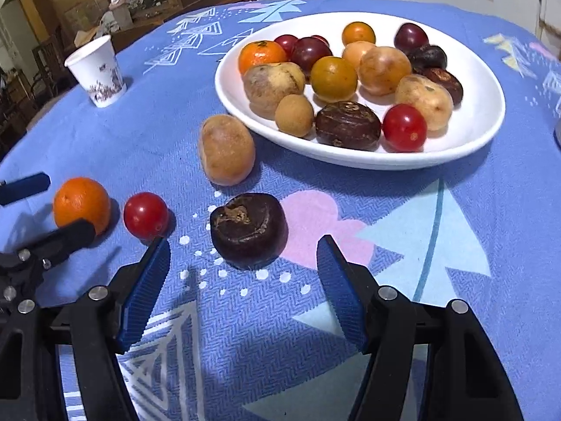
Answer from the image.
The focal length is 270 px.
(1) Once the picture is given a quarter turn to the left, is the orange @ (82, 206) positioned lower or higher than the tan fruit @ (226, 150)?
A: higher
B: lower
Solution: B
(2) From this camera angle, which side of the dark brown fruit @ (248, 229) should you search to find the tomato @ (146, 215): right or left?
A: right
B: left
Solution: B
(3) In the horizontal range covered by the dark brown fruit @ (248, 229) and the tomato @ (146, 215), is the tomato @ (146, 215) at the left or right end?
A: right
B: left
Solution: B
